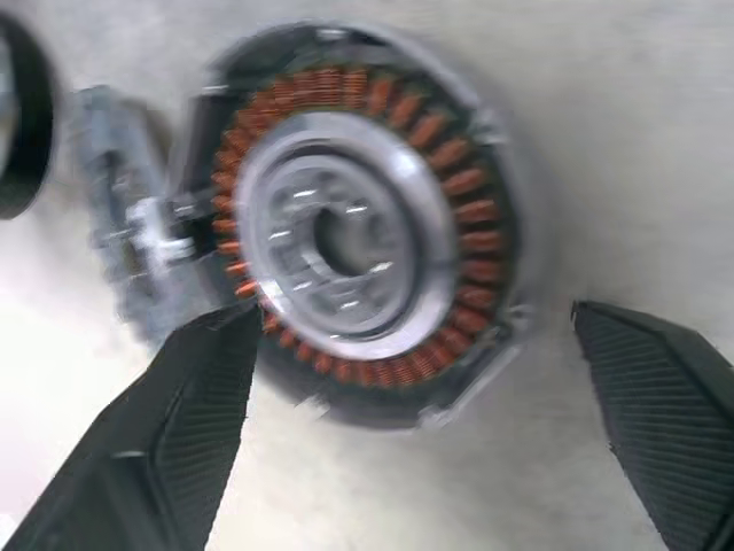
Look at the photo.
> Need depth of the motor housing @ x=357, y=230 from the camera. I need it in m. A rough figure will do.
0.10
> Need depth of the spot at pixel x=373, y=185 from the camera. I need it in m. A rough figure will do.
0.09
> Need depth of the spot at pixel x=557, y=71 from the camera. I need it in m. A rough figure will do.
0.08
> Need depth of the spot at pixel x=505, y=40 from the camera. I need it in m. A rough figure will do.
0.08
